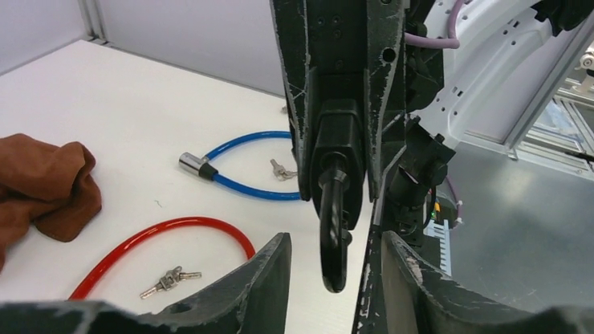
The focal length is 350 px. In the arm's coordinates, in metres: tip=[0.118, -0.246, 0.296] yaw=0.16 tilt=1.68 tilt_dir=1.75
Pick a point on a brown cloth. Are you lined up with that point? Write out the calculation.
Brown cloth: at (48, 196)
Going straight down, the gripper lands at: (336, 237)
Offset right in the picture ≈ -0.310 m
Offset up in the picture ≈ 0.203 m
Picture right, in the arm's axes = (cos(yaw), sin(yaw)) = (cos(0.16), sin(0.16)) = (0.987, 0.159)
Picture up, in the arm's axes = (-sin(yaw), cos(yaw)) = (-0.159, 0.987)
Move = offset right × picture right + offset up × picture up = -0.310 × (0.987, 0.159) + 0.203 × (-0.159, 0.987) = (-0.338, 0.151) m
Goal = tip + move = (0.118, -0.246) + (-0.338, 0.151) = (-0.220, -0.095) m
Length of the move = √((-0.338)² + 0.151²) = 0.370 m
Lined up (within 0.02 m)? 0.370 ≥ 0.02, so no
